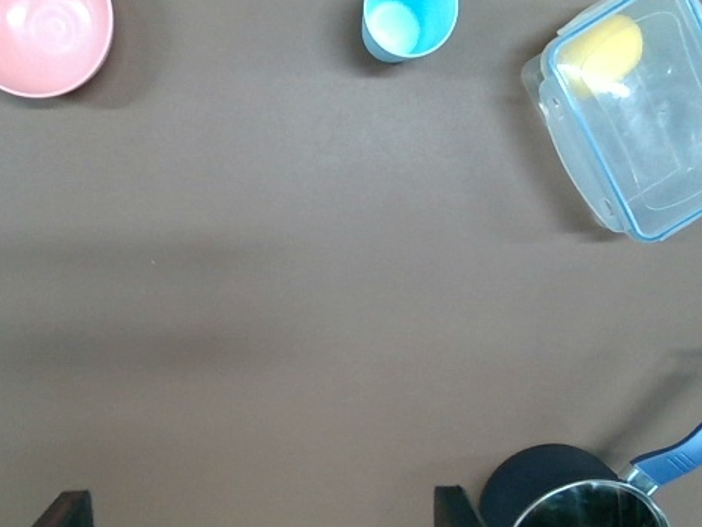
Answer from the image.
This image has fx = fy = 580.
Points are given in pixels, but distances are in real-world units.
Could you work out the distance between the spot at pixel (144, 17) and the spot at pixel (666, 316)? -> Estimated: 605 mm.
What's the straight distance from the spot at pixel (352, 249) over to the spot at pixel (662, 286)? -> Around 329 mm, point to point.
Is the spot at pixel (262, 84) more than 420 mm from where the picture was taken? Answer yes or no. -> yes
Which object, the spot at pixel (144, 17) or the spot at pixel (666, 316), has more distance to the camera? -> The farther one is the spot at pixel (666, 316).
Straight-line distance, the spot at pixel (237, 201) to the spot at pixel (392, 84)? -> Looks like 186 mm.
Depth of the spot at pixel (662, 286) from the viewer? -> Roughly 629 mm from the viewpoint.
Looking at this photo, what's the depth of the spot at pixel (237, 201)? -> 561 mm, roughly.
